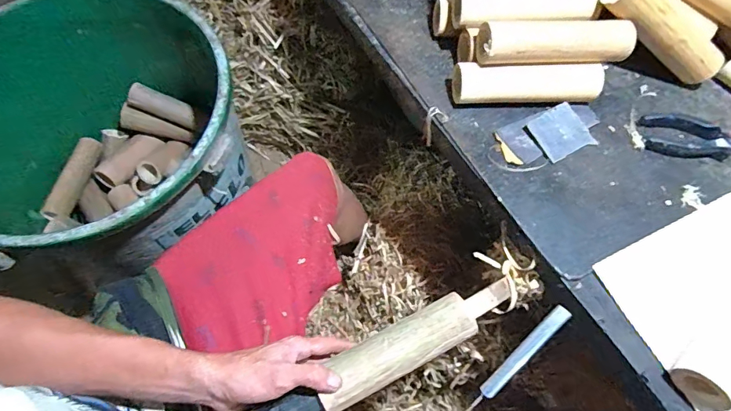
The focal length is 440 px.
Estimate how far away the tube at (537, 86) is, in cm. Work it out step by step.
Opposite edges: (450, 83), (604, 83)
Physical span ≈ 19.2 cm
Apparent span = 604 - 450 = 154 px
Distance from the camera = focal length × physical span / apparent span = 440 × 19.2 / 154 = 54.9 cm
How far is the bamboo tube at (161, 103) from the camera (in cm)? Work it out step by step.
Opposite edges: (128, 92), (196, 120)
Physical span ≈ 15.2 cm
Apparent span = √((196 - 128)² + (120 - 92)²) = 74 px
Distance from the camera = focal length × physical span / apparent span = 440 × 15.2 / 74 = 90.4 cm
